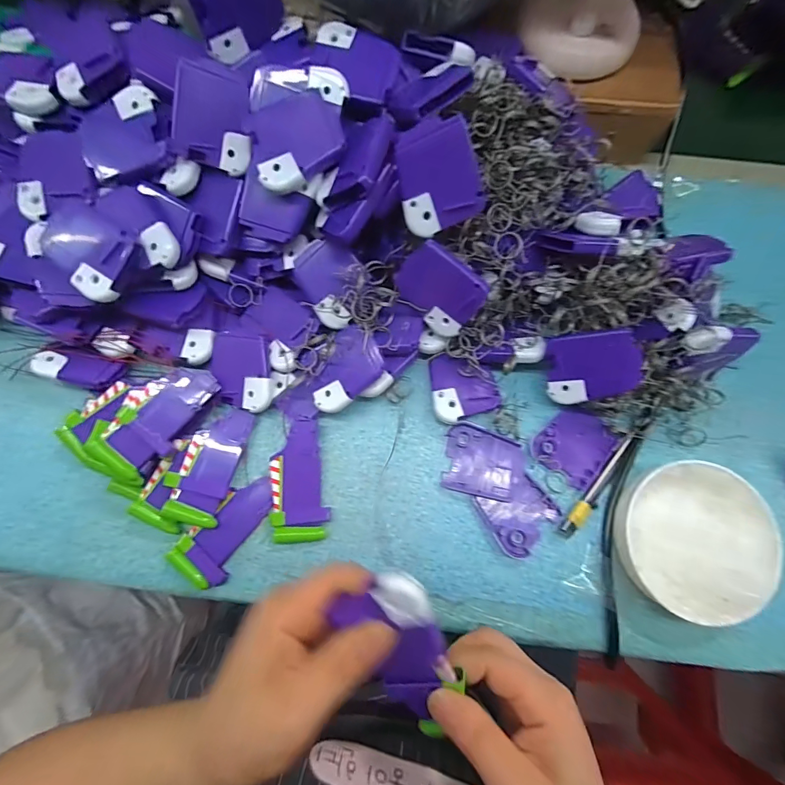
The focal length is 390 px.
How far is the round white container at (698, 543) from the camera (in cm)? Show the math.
Opposite edges: (614, 543), (782, 543)
Real span ≈ 12.2 cm
Span in pixels = 782 - 614 = 168 px
Depth = focal length · real span / span in pixels = 390 · 12.2 / 168 = 28.3 cm
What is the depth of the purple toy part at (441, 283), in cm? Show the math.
Opposite edges: (406, 257), (472, 318)
Real span ≈ 6.5 cm
Span in pixels = √((472 - 406)² + (318 - 257)²) = 90 px
Depth = focal length · real span / span in pixels = 390 · 6.5 / 90 = 28.2 cm
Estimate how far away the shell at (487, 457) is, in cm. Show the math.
Opposite edges: (445, 450), (523, 471)
Real span ≈ 6.4 cm
Span in pixels = √((523 - 445)² + (471 - 450)²) = 81 px
Depth = focal length · real span / span in pixels = 390 · 6.4 / 81 = 30.8 cm
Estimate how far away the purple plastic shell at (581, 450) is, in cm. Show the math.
Opposite edges: (544, 427), (602, 468)
Real span ≈ 5.7 cm
Span in pixels = √((602 - 544)² + (468 - 427)²) = 71 px
Depth = focal length · real span / span in pixels = 390 · 5.7 / 71 = 31.3 cm
